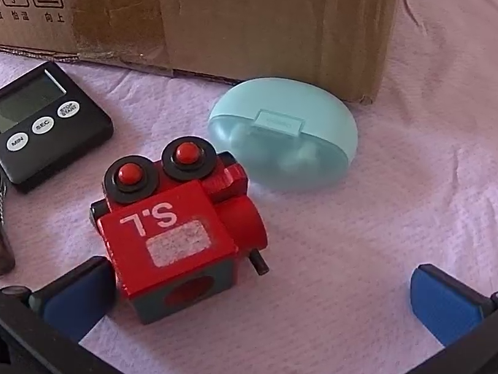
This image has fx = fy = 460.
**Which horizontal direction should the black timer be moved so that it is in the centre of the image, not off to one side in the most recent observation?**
Right.

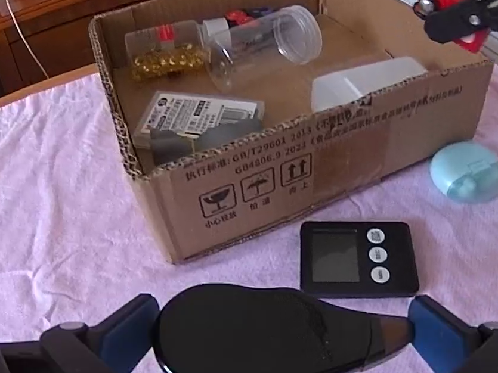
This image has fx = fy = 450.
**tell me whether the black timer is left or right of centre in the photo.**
Right.

